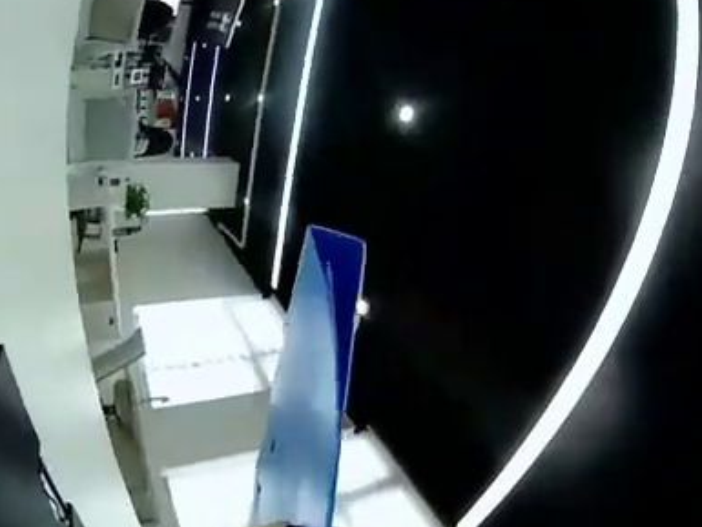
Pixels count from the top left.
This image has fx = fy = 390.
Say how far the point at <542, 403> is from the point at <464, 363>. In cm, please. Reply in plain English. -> Around 71 centimetres.
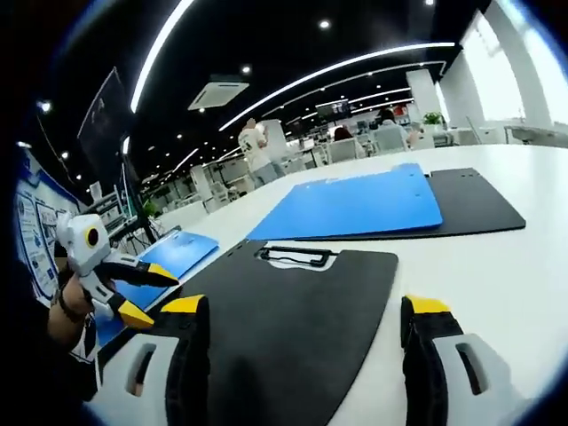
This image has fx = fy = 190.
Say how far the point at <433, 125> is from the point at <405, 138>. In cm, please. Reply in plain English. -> Around 116 centimetres.
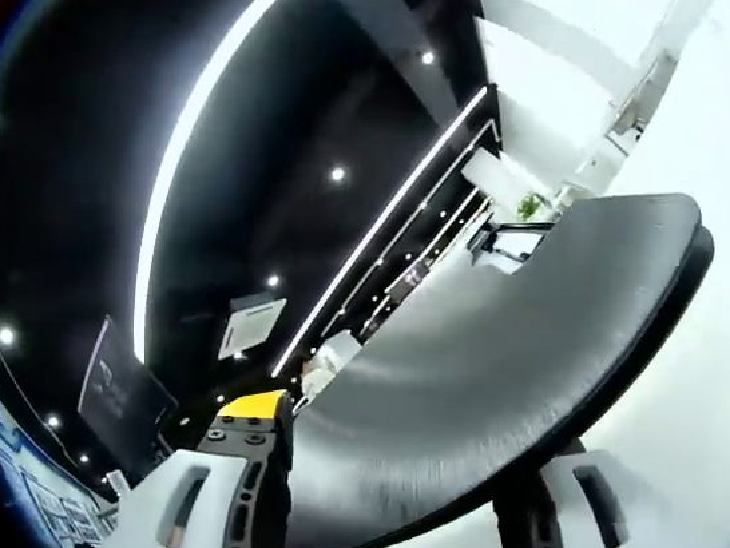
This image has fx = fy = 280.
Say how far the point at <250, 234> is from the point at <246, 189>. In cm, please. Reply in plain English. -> Around 59 centimetres.
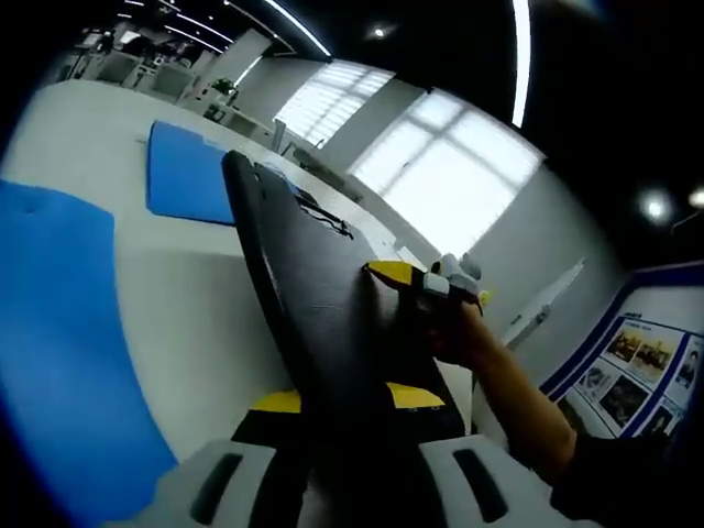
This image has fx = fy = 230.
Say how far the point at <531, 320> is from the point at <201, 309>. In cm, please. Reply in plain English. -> Around 92 centimetres.
